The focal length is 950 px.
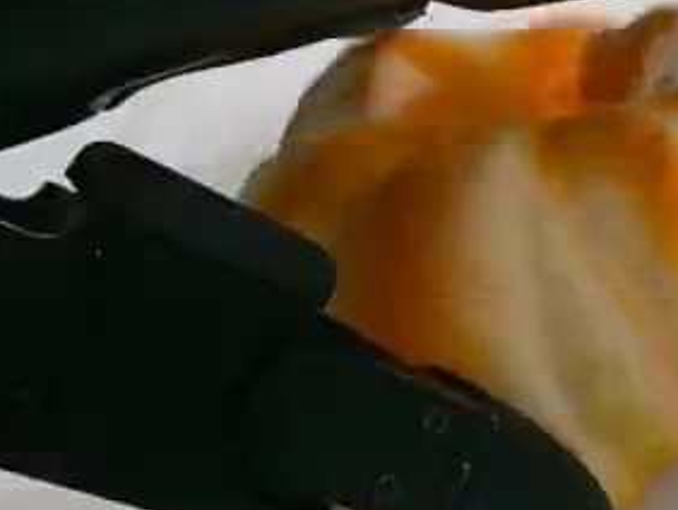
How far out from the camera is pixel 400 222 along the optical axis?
0.130 meters

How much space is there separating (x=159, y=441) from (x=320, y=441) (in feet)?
0.051

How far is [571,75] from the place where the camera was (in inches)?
6.44

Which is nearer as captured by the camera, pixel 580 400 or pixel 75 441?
pixel 75 441

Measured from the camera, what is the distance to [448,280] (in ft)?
0.406

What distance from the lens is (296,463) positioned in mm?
96

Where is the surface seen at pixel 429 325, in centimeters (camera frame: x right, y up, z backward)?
(1.2, -0.9, -12.4)

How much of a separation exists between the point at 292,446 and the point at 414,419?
0.52 inches

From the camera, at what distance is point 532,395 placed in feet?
0.397

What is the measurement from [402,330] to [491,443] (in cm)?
2.5

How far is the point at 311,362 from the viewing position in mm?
96

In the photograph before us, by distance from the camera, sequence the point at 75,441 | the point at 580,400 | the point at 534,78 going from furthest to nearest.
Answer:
the point at 534,78 > the point at 580,400 > the point at 75,441

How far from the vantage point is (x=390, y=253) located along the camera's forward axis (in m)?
0.129

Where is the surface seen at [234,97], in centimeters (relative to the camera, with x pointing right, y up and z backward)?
(-2.9, 4.5, -27.4)

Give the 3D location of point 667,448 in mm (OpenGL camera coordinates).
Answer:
(45, -27, -127)

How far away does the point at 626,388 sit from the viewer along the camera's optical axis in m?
0.123

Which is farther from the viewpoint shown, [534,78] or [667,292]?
[534,78]

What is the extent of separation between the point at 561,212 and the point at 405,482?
0.151ft

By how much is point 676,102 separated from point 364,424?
7.5 cm

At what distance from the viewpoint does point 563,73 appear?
164 millimetres

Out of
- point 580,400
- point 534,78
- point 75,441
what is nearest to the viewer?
point 75,441
